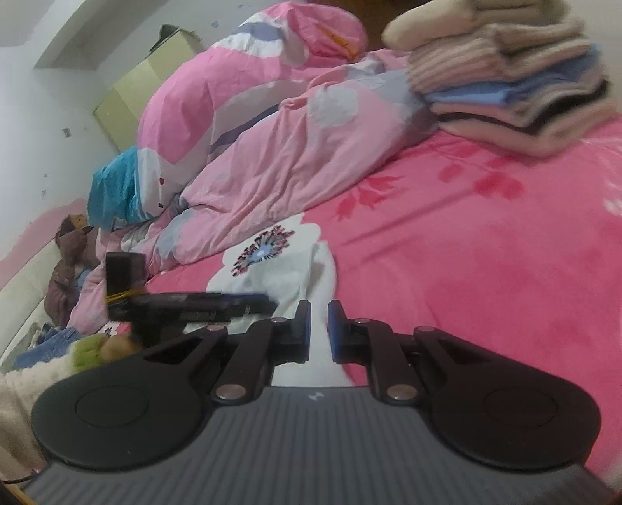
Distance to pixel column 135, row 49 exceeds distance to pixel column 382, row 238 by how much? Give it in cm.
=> Pixel column 135, row 49 is farther by 145.1 centimeters.
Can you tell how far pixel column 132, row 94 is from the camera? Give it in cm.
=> Estimated at 172.2 centimeters.
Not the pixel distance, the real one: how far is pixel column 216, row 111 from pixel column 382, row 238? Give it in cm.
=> Around 53.8 centimeters, point to point.
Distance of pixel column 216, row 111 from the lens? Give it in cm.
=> I'd estimate 62.8 centimeters.
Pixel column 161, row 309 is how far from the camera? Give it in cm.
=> I'd say 25.5 centimeters.
